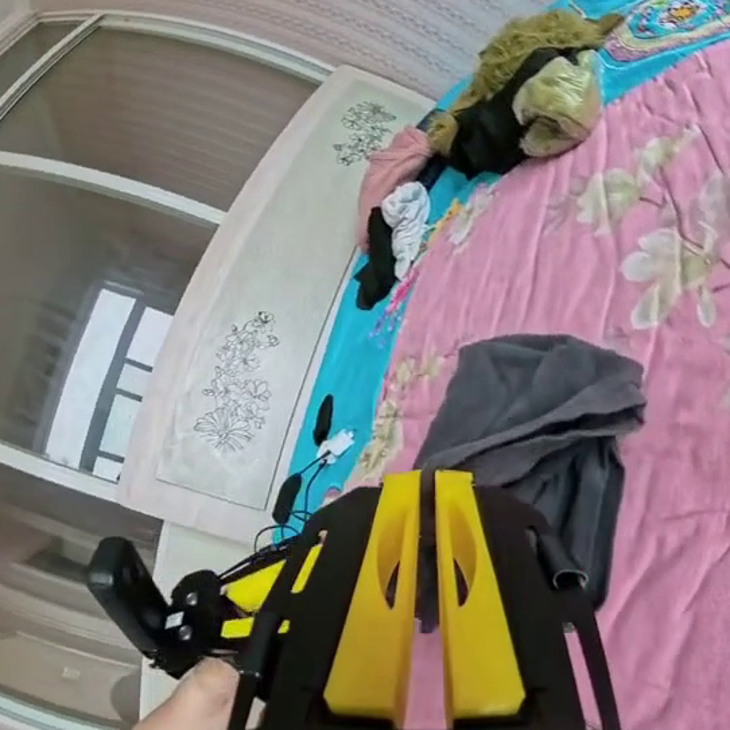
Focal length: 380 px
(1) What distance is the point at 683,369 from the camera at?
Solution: Around 0.173 meters
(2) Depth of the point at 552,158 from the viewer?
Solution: Around 0.421 meters
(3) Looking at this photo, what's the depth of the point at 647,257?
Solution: Around 0.229 meters
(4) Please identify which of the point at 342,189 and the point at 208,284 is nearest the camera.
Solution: The point at 208,284
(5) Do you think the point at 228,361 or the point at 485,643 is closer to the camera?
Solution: The point at 485,643
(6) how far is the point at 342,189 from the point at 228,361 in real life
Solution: Around 0.623 meters
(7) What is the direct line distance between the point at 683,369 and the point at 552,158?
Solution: Around 0.368 meters
